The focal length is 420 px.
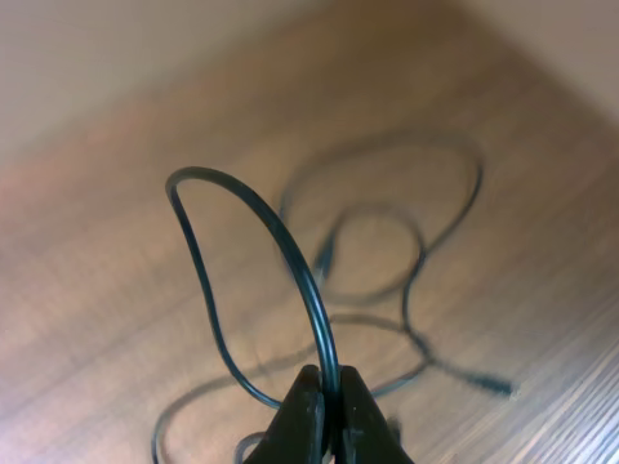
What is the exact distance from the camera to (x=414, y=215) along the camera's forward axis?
16.23 inches

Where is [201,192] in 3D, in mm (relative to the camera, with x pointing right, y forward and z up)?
(-106, 422, 39)

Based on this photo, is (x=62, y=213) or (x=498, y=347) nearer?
(x=498, y=347)

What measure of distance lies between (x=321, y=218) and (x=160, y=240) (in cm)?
15.4

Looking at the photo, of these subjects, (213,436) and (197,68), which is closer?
(213,436)

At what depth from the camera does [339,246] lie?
399 mm

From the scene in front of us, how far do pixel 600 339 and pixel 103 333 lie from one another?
438 millimetres

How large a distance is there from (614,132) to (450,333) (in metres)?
0.32

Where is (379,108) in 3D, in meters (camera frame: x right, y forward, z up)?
(0.080, 0.467, 0.139)

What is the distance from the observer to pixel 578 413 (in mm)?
337

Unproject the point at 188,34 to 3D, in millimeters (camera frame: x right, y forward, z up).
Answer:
(-129, 455, 213)

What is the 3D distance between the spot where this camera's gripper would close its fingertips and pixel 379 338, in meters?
0.28

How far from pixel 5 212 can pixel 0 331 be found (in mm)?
117

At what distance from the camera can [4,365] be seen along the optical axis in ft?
1.16

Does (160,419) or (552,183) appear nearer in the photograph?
(160,419)

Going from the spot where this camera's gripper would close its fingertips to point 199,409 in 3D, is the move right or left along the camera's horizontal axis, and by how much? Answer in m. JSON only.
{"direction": "left", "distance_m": 0.093}

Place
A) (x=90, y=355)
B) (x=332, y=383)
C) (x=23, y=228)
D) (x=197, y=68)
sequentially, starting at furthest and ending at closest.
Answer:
(x=197, y=68) → (x=23, y=228) → (x=90, y=355) → (x=332, y=383)

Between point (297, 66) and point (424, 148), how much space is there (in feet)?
0.59

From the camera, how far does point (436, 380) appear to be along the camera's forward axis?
0.35 meters

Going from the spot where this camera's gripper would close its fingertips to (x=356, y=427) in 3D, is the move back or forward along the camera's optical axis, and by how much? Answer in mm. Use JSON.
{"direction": "back", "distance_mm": 30}

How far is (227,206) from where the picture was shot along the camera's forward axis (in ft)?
1.36

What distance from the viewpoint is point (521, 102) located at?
47.4 centimetres

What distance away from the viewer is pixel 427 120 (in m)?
0.46

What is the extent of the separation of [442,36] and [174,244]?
40.9 centimetres

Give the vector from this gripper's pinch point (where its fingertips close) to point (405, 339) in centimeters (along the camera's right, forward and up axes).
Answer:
(8.0, 26.8, -6.0)

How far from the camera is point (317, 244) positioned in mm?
399

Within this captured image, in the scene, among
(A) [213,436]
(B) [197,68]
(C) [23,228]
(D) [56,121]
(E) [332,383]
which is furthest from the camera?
(B) [197,68]
